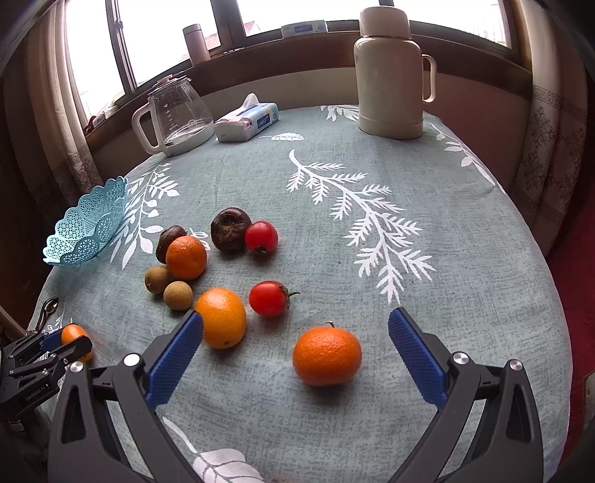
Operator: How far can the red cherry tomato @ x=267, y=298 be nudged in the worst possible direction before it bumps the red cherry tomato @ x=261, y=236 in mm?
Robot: 39
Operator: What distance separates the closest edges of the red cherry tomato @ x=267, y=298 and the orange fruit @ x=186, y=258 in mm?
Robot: 63
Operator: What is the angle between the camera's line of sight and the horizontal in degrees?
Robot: 45
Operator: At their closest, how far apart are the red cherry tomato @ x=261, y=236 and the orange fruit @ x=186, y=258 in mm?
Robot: 38
